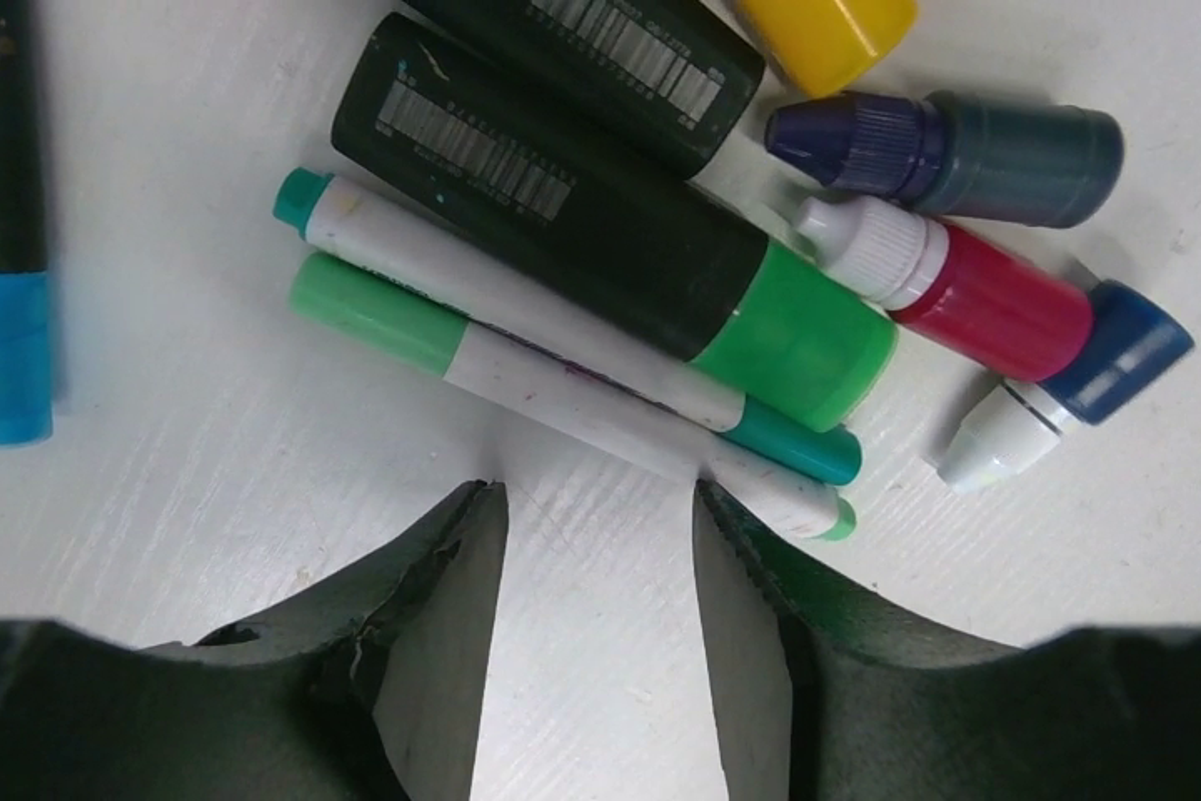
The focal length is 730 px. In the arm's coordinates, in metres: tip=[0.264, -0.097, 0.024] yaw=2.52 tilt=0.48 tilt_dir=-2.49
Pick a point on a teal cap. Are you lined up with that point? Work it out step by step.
Teal cap: at (306, 184)
Going straight down, the gripper lands at: (592, 480)
Error right in the image ~ -0.048 m
Error up in the image ~ 0.063 m
Image right, in the arm's axes = (cos(yaw), sin(yaw)) = (cos(2.52), sin(2.52)) = (-0.813, 0.582)
Image up, in the arm's axes = (-sin(yaw), cos(yaw)) = (-0.582, -0.813)
Move = error right * image right + error up * image up = -0.048 * (-0.813, 0.582) + 0.063 * (-0.582, -0.813) = (0.002, -0.079) m
Target = tip + move = (0.264, -0.097) + (0.002, -0.079) = (0.266, -0.176) m
Distance to move = sqrt(0.002**2 + (-0.079)**2) = 0.079 m
Lined up (within 0.02 m)? 0.079 >= 0.02, so no
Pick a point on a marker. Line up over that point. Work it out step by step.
Marker: at (394, 321)
Going straight down, the gripper lands at: (592, 480)
Error right in the image ~ -0.036 m
Error up in the image ~ 0.040 m
Image right, in the arm's axes = (cos(yaw), sin(yaw)) = (cos(2.52), sin(2.52)) = (-0.813, 0.582)
Image up, in the arm's axes = (-sin(yaw), cos(yaw)) = (-0.582, -0.813)
Move = error right * image right + error up * image up = -0.036 * (-0.813, 0.582) + 0.040 * (-0.582, -0.813) = (0.006, -0.053) m
Target = tip + move = (0.264, -0.097) + (0.006, -0.053) = (0.270, -0.150) m
Distance to move = sqrt(0.006**2 + (-0.053)**2) = 0.053 m
Lined up already (within 0.02 m)? 0.053 >= 0.02, so no
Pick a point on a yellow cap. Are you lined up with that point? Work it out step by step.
Yellow cap: at (826, 37)
Going straight down, the gripper lands at: (592, 480)
Error right in the image ~ 0.035 m
Error up in the image ~ 0.084 m
Image right, in the arm's axes = (cos(yaw), sin(yaw)) = (cos(2.52), sin(2.52)) = (-0.813, 0.582)
Image up, in the arm's axes = (-sin(yaw), cos(yaw)) = (-0.582, -0.813)
Move = error right * image right + error up * image up = 0.035 * (-0.813, 0.582) + 0.084 * (-0.582, -0.813) = (-0.077, -0.048) m
Target = tip + move = (0.264, -0.097) + (-0.077, -0.048) = (0.187, -0.145) m
Distance to move = sqrt((-0.077)**2 + (-0.048)**2) = 0.091 m
Lined up (within 0.02 m)? 0.091 >= 0.02, so no
